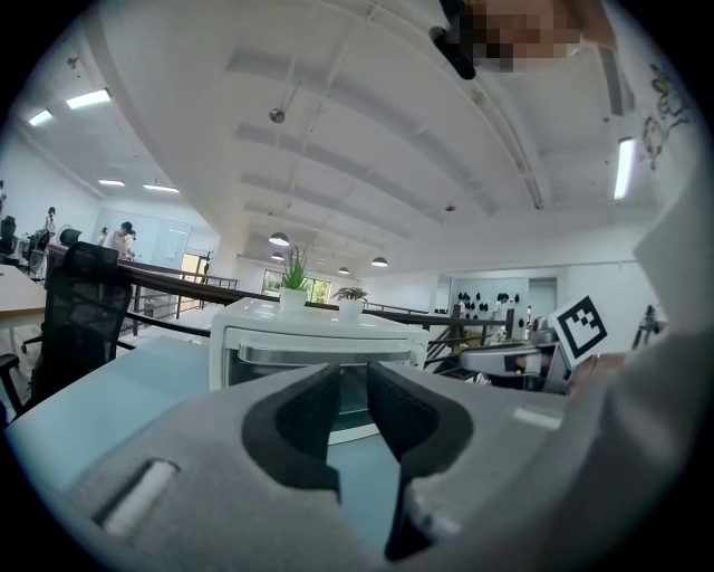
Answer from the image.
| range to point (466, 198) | 3.127 meters |
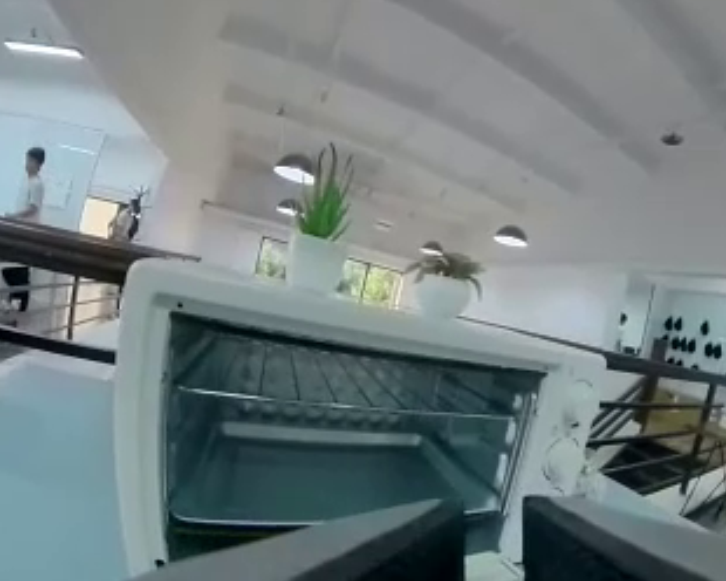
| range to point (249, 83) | 4.258 meters |
